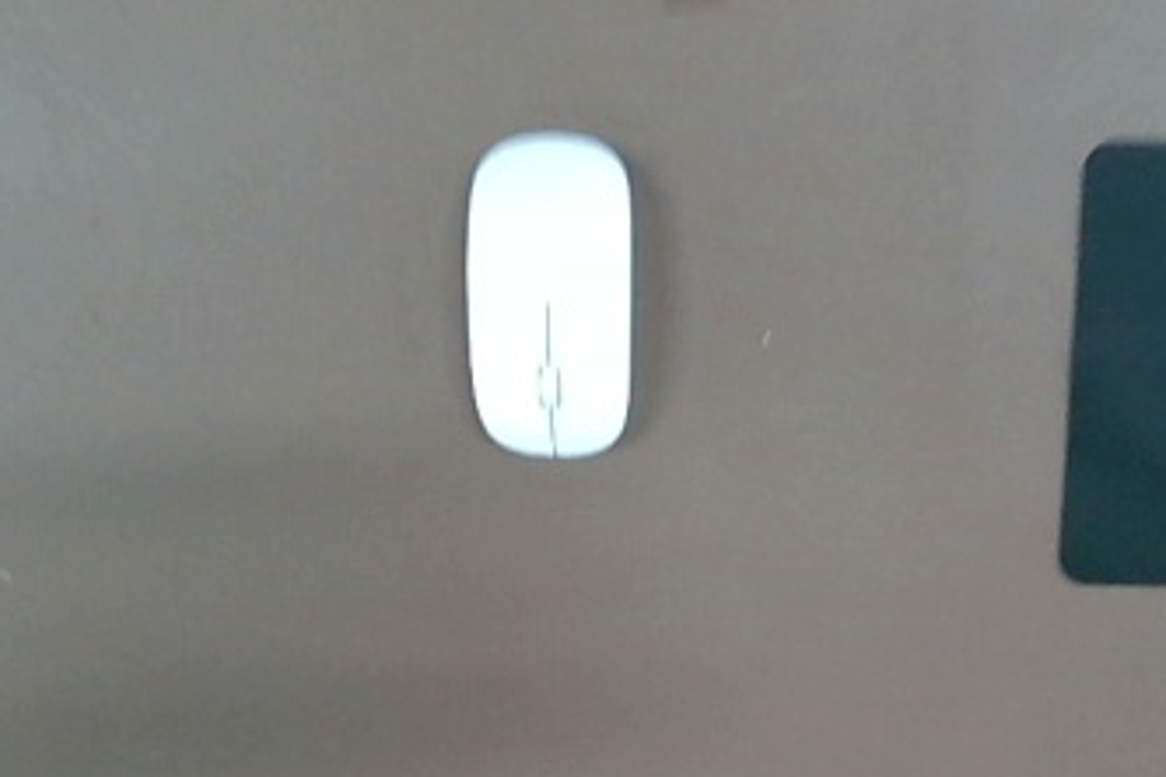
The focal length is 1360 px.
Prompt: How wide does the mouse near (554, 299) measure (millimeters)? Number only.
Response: 60

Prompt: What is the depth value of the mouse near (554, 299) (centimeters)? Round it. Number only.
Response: 48

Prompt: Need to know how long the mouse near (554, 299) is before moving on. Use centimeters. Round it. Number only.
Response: 11

